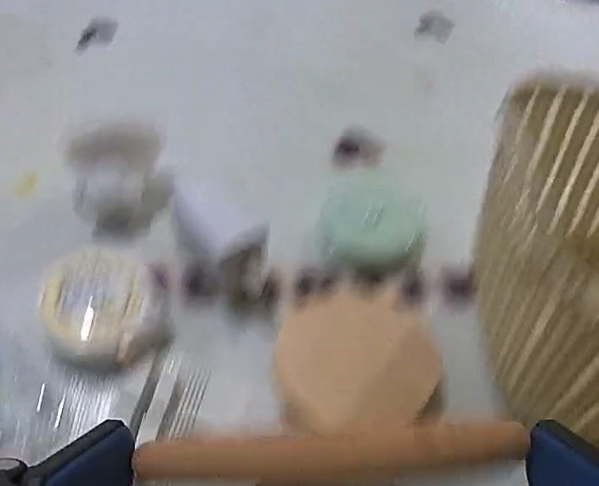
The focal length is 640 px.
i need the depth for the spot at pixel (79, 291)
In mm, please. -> 270mm
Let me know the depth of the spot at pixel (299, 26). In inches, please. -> 18.2in
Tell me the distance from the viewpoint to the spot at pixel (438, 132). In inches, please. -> 15.2in
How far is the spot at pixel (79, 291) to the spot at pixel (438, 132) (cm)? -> 23.5cm
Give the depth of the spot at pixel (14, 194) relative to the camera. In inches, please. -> 13.1in
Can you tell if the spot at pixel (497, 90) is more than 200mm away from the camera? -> yes
